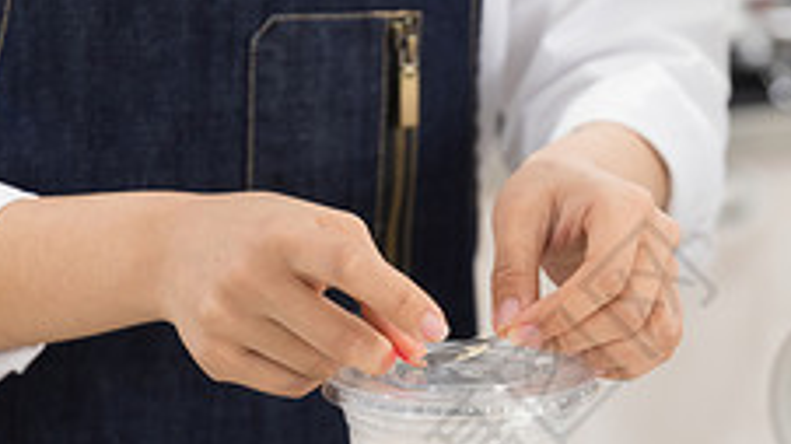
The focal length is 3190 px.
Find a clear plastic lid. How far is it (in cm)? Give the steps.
Location: (470, 382)
Edge pixels: (323, 389), (596, 379)
Apparent size = √((596 − 323)² + (389 − 379)²) = 273 px
True size ≈ 9.6 cm
Depth = focal length × true size / apparent size = 3190 × 9.6 / 273 = 112.2 cm
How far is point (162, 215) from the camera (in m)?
1.124
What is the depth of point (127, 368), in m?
1.331
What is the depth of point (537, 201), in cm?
120.7
